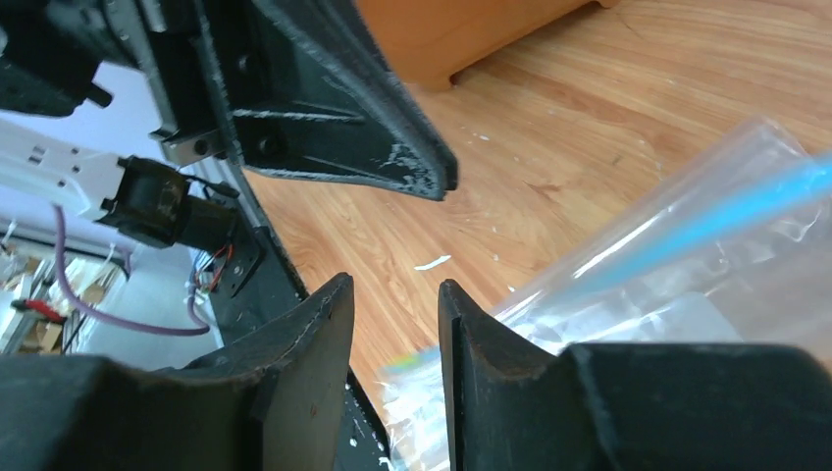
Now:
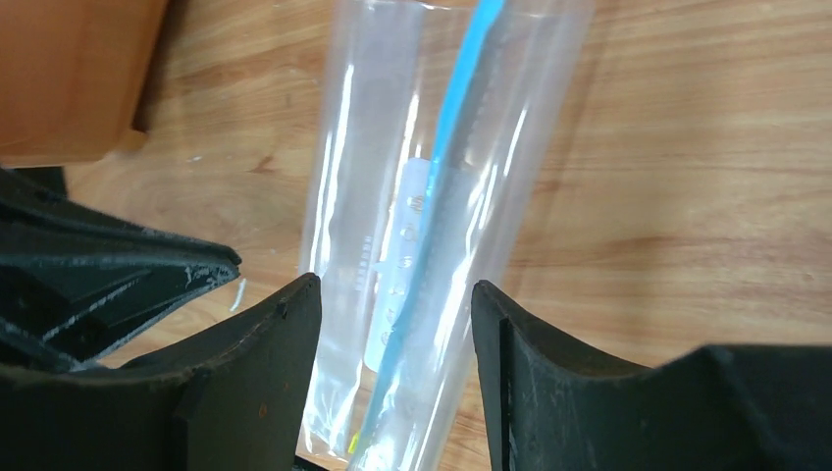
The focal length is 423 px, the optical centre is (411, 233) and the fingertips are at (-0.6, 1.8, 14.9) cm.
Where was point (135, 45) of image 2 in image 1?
[517, 28]
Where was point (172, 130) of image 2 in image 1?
[477, 100]
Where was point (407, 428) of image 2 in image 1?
out of view
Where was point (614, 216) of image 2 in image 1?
out of view
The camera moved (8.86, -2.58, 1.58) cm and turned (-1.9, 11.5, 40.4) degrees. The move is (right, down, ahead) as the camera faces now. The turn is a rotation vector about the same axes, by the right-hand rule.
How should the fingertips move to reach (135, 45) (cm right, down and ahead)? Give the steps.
In image 1: (517, 28)
Lens distortion: small
With the camera's turn undone = (517, 28) rotated by (1.9, -11.5, -40.4) degrees = (273, 19)
Shift in x = 273 - 135 = 138 px
Pixels from centre = 273 - 411 = -138 px
Depth = (focal length × move right - pixels from centre × move ahead) / shift = (423 × 8.86 - (-138) × 1.58) / 138 = (3747.78 - (-218.04)) / 138 = 3965.82 / 138 = 28.7 cm
Right of the camera ≈ -19.0 cm
Down from the camera ≈ -13.0 cm
From the fingertips = (right, down, depth) - fingertips = (-19.0, -13.0, 28.7) - (-0.6, 1.8, 14.9) = (-18.4, -14.8, 13.8) cm
Between the fingers? no
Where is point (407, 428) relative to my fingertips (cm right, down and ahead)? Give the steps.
In image 1: out of view, so can't triangulate
Estimated depth ≈ 23.7 cm
Right of the camera = (x - centre x) × depth / focal length = (407 - 411) × 23.7 / 423 = -0.2 cm
Down from the camera = (y - centre y) × depth / focal length = (428 - 233) × 23.7 / 423 = 10.9 cm
From the fingertips = (right, down, depth) - fingertips = (-0.2, 10.9, 23.7) - (-0.6, 1.8, 14.9) = (0.4, 9.1, 8.8) cm
Between the fingers? no
